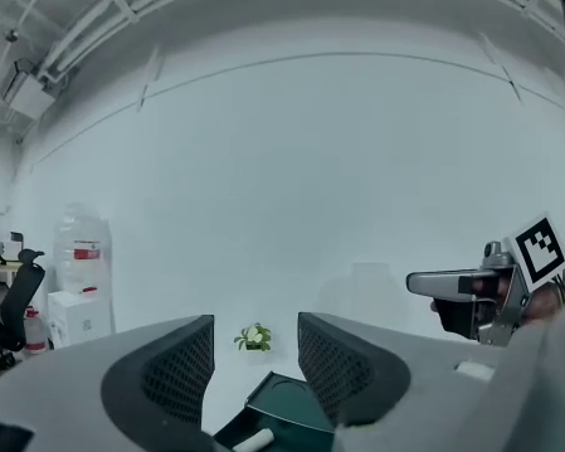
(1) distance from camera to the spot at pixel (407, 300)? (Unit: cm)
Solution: approximately 63.8 cm
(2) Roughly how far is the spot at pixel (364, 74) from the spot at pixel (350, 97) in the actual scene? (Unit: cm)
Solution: approximately 18.1 cm
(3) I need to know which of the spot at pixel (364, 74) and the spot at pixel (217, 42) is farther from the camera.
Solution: the spot at pixel (217, 42)
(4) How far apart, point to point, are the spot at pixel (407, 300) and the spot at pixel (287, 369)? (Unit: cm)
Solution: approximately 52.7 cm
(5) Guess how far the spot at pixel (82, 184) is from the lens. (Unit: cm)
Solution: approximately 99.7 cm
